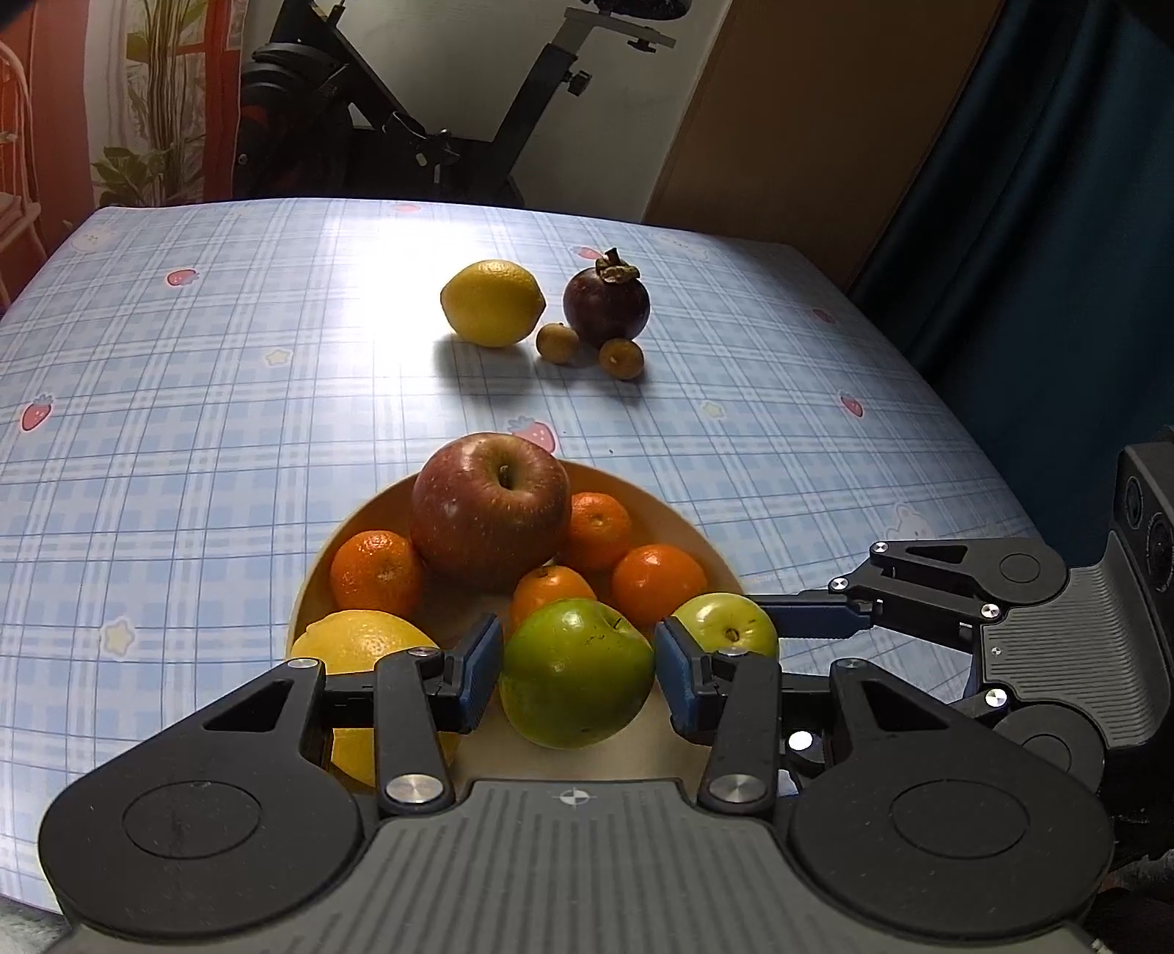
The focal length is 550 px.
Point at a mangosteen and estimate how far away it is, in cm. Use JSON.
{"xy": [606, 301], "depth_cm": 33.6}
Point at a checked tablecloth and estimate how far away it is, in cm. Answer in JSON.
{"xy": [221, 382], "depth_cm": 26.3}
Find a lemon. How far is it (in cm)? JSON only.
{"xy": [360, 646], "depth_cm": 15.3}
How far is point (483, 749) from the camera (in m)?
0.190
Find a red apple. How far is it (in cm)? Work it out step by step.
Pixel: (490, 511)
Endpoints: (410, 504), (570, 520)
Span in pixels = sqrt((570 - 410)^2 + (520 - 504)^2) = 161 px
Actual span ≈ 6.1 cm
Distance = focal length * actual span / span in pixels = 550 * 6.1 / 161 = 20.8 cm
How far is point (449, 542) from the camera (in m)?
0.191
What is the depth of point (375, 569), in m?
0.189
